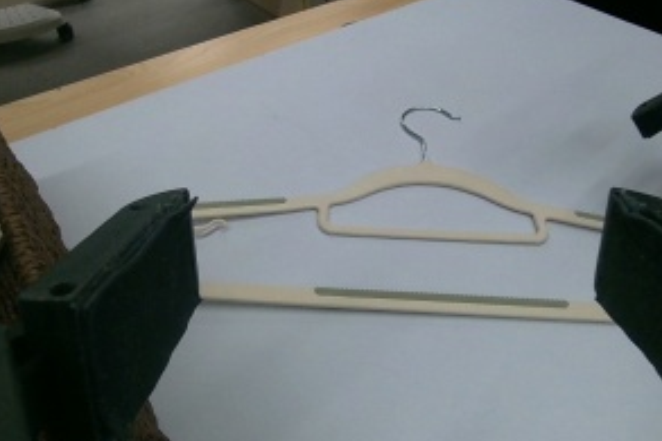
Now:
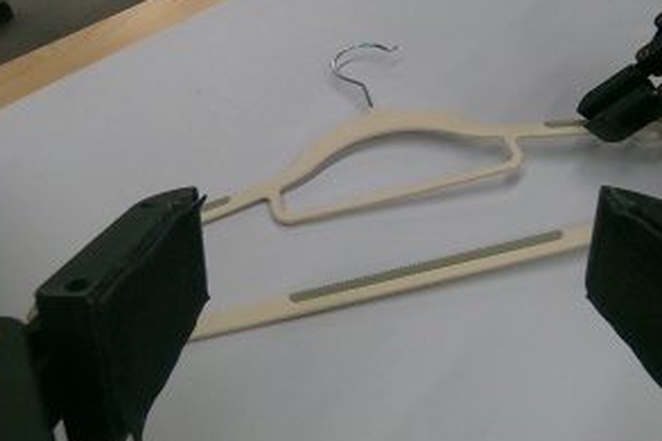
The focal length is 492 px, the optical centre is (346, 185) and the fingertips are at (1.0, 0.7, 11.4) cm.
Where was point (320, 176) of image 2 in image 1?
[370, 203]
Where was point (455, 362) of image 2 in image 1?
[481, 376]
